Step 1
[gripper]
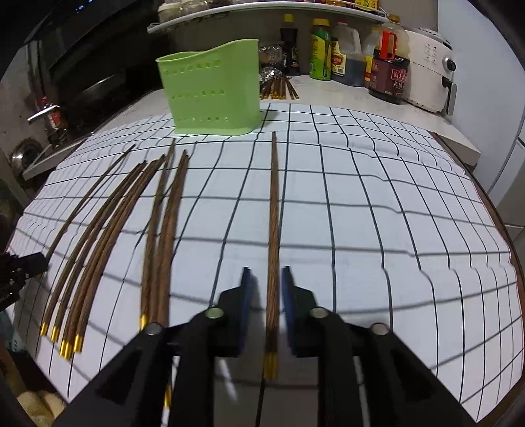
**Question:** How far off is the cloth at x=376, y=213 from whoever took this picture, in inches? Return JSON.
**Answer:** {"answer_in": 6.3}

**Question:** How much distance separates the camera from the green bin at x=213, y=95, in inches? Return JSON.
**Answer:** {"answer_in": 8.8}

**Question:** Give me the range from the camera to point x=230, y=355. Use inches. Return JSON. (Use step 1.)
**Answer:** {"answer_in": 2.4}

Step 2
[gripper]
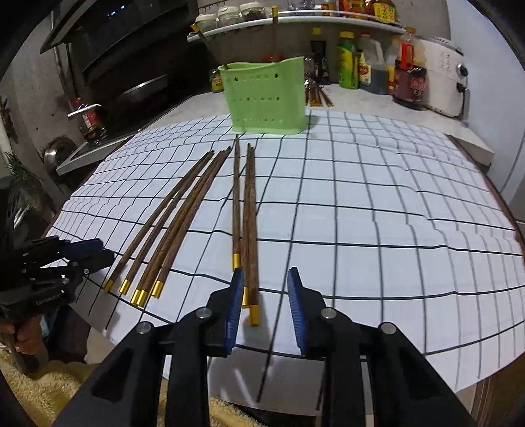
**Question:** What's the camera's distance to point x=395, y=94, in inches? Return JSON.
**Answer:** {"answer_in": 17.7}

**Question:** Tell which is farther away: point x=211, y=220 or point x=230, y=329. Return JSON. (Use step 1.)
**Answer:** {"answer": "point x=211, y=220"}

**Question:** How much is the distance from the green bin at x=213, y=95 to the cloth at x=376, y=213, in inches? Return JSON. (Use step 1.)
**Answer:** {"answer_in": 9.5}

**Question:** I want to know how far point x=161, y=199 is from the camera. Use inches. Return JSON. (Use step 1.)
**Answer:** {"answer_in": 7.2}

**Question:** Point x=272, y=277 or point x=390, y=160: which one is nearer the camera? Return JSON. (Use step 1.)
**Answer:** {"answer": "point x=272, y=277"}

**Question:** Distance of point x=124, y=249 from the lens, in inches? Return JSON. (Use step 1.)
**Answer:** {"answer_in": 5.8}

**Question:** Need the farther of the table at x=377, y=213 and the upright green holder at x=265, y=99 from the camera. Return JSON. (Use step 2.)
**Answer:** {"answer": "upright green holder"}

